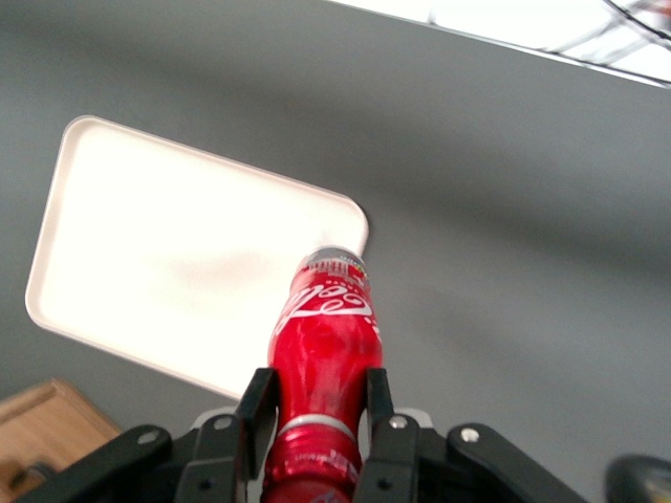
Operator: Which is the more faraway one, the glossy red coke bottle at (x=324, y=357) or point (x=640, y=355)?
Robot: point (x=640, y=355)
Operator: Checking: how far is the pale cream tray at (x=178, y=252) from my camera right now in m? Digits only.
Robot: 0.509
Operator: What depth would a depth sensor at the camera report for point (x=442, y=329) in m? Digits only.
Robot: 0.491
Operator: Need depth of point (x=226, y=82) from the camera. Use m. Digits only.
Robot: 0.485
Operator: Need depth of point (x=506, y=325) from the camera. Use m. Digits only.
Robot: 0.485
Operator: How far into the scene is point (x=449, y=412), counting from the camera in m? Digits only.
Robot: 0.496
